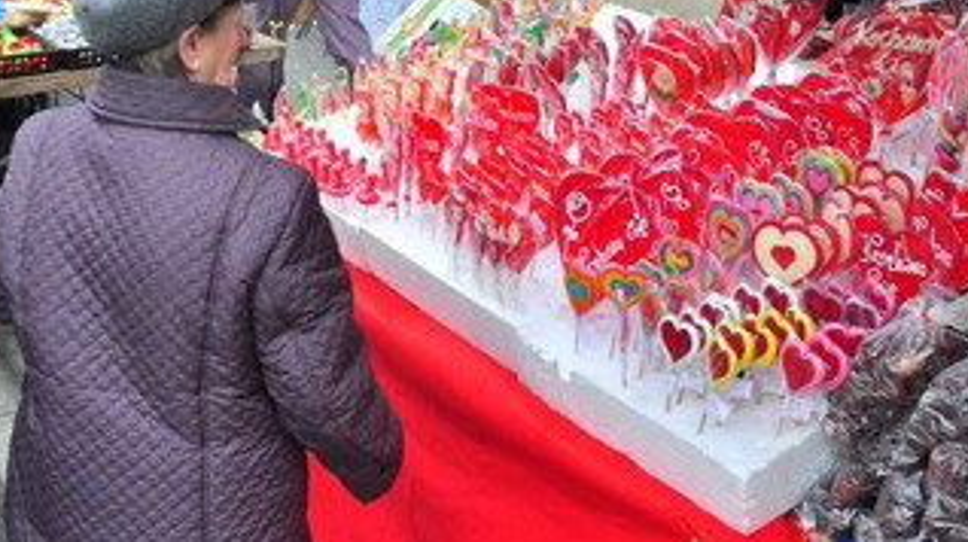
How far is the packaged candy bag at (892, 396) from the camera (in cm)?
153.4
